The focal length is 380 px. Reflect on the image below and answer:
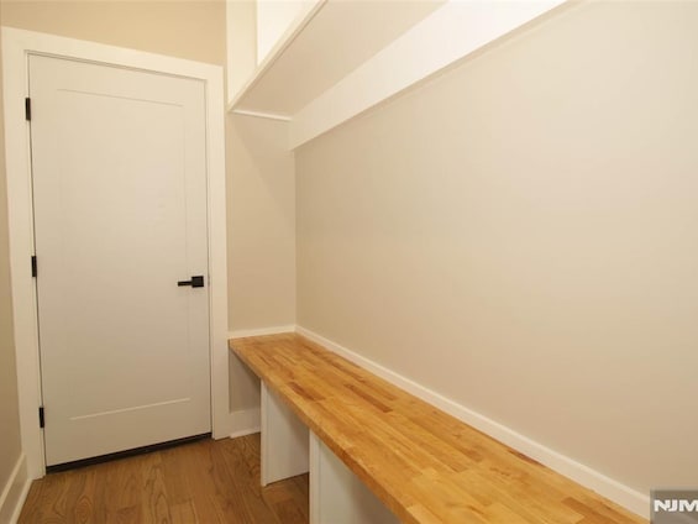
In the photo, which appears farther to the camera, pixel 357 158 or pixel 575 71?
pixel 357 158

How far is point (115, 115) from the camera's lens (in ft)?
6.90

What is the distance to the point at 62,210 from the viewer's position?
6.62ft

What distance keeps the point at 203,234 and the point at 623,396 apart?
7.11 ft

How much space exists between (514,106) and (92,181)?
2.11 metres

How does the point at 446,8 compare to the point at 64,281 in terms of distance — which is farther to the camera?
the point at 64,281

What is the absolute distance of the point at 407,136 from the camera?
64.5 inches

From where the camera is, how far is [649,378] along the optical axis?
3.05 ft

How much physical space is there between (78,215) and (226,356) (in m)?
1.18

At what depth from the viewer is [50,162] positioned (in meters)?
1.98

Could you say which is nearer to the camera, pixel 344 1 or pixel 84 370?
pixel 344 1

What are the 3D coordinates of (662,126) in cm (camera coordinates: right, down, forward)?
(70, -30, 89)

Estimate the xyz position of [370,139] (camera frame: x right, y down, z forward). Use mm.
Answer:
(99, -594, 1863)

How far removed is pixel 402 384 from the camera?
5.59 ft

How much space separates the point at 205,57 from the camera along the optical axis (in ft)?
7.62

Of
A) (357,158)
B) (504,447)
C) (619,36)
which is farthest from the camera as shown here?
(357,158)

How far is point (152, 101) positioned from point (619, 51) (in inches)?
87.6

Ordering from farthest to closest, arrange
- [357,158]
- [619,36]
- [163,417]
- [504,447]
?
1. [163,417]
2. [357,158]
3. [504,447]
4. [619,36]

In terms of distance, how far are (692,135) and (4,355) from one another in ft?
8.67

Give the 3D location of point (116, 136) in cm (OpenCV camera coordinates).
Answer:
(-131, -71, 211)

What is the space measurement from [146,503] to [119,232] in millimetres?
1416

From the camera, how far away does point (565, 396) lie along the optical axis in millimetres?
1099

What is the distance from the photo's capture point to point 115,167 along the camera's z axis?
2114 millimetres
